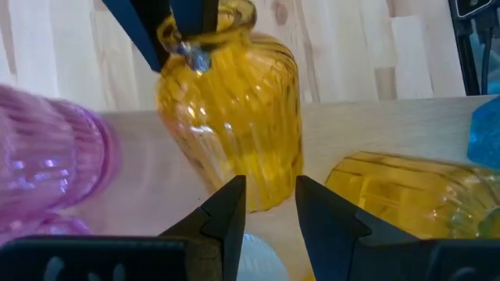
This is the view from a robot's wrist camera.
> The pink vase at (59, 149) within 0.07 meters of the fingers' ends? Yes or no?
No.
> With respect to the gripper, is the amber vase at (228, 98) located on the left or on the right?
Left.
